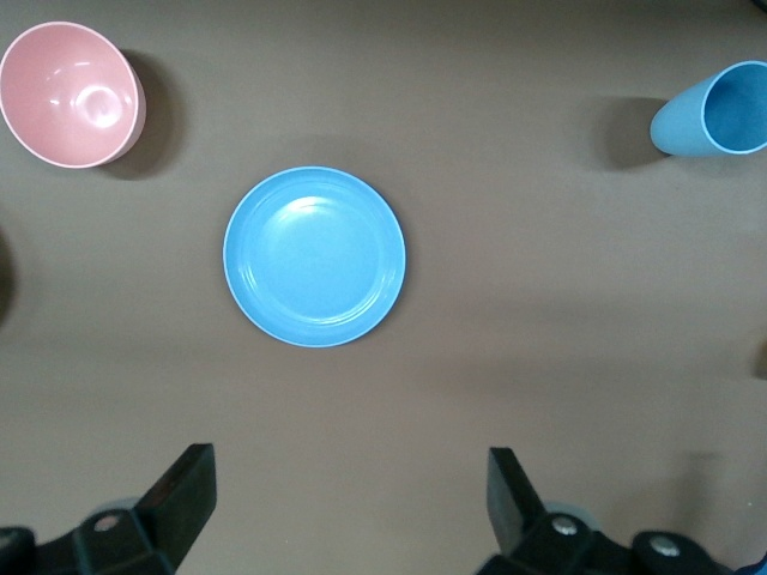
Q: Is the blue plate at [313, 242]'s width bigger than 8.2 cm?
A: yes
